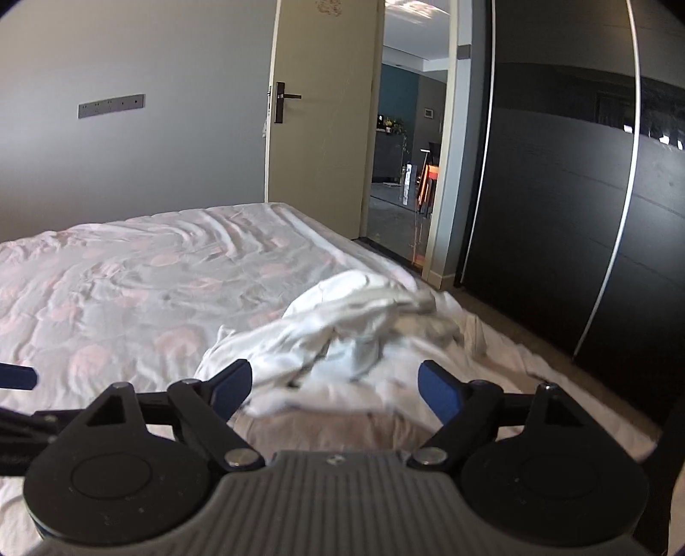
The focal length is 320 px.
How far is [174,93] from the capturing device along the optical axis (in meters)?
1.456

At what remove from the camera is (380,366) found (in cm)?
25.2

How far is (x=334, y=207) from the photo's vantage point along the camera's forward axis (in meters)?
2.188

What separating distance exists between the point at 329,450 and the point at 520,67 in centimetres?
168.7

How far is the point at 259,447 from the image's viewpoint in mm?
220

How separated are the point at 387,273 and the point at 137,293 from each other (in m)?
0.522

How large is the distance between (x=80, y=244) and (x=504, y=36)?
2.009 meters

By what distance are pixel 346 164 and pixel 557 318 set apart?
1.630 meters

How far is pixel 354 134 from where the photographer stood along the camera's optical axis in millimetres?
2027

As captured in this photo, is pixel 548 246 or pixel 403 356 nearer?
pixel 403 356

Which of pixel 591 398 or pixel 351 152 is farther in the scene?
pixel 351 152

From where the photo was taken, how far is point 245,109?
1.666 meters

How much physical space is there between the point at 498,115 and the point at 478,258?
29.99 inches

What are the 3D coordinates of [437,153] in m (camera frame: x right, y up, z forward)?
(1.303, 1.745, 3.751)

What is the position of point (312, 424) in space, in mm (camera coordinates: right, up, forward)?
(-19, -104, 231)

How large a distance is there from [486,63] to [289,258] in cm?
148.4

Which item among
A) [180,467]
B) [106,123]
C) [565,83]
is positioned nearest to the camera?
[180,467]

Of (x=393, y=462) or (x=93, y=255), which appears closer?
(x=393, y=462)

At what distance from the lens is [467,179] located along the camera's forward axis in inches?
60.01

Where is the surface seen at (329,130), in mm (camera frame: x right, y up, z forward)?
(-50, 1018, 1893)

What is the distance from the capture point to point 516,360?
428 mm

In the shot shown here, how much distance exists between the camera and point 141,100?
1.384 m

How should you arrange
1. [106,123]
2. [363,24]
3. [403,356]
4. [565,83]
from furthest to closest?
[363,24], [106,123], [565,83], [403,356]
